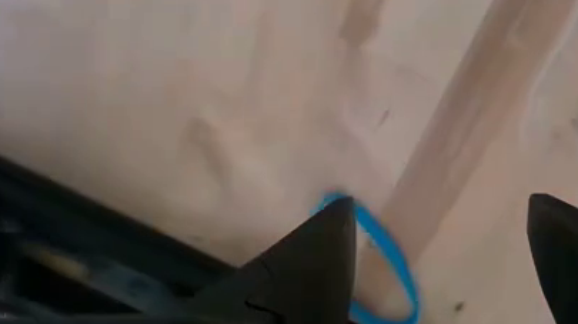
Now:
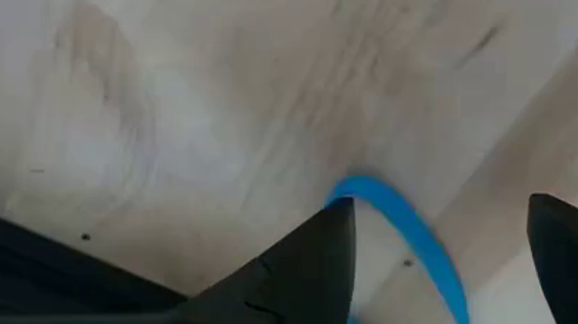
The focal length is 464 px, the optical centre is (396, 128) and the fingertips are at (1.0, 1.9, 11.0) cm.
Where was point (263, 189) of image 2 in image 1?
[287, 205]
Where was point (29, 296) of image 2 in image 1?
[174, 268]
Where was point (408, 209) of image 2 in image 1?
[363, 209]
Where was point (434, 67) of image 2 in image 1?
[362, 133]
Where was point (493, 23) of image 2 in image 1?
[386, 108]
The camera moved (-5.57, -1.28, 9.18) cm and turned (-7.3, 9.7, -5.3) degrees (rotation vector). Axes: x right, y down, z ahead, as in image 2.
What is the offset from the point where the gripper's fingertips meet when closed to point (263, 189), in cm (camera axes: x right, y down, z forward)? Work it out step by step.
In image 1: (287, 205)
Lens distortion: small
Without the rotation = (287, 205) rotated by (7.3, -9.7, 5.3) degrees = (197, 133)
Parallax in x = 197 − 263 = -66 px
Pixels from centre = 197 − 396 = -199 px
Depth = (focal length × move right − pixels from centre × move ahead) ÷ parallax = (464 × (-5.57) − (-199) × 9.18) ÷ (-66) = (-2584.48 − (-1826.82)) ÷ (-66) = -757.66 ÷ (-66) = 11.5 cm
Right of the camera = (x − centre x) × depth ÷ focal length = (263 − 396) × 11.5 ÷ 464 = -3.3 cm
Down from the camera = (y − centre y) × depth ÷ focal length = (189 − 128) × 11.5 ÷ 464 = 1.5 cm
From the fingertips = (right, down, depth) − fingertips = (-3.3, 1.5, 11.5) − (1.0, 1.9, 11.0) = (-4.3, -0.4, 0.5) cm
Between the fingers? maybe
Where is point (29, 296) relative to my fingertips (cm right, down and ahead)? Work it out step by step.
In image 1: (174, 268)
Lens distortion: small
Without the rotation = (174, 268) rotated by (7.3, -9.7, 5.3) degrees = (66, 190)
Parallax in y = 190 − 296 = -106 px
Pixels from centre = 190 − 128 = 62 px
Depth = (focal length × move down − pixels from centre × move ahead) ÷ parallax = (464 × (-1.28) − 62 × 9.18) ÷ (-106) = (-593.92 − 569.16) ÷ (-106) = -1163.08 ÷ (-106) = 11.0 cm
Right of the camera = (x − centre x) × depth ÷ focal length = (29 − 396) × 11.0 ÷ 464 = -8.7 cm
Down from the camera = (y − centre y) × depth ÷ focal length = (296 − 128) × 11.0 ÷ 464 = 4.0 cm
From the fingertips = (right, down, depth) − fingertips = (-8.7, 4.0, 11.0) − (1.0, 1.9, 11.0) = (-9.7, 2.1, 0.0) cm
Between the fingers? no
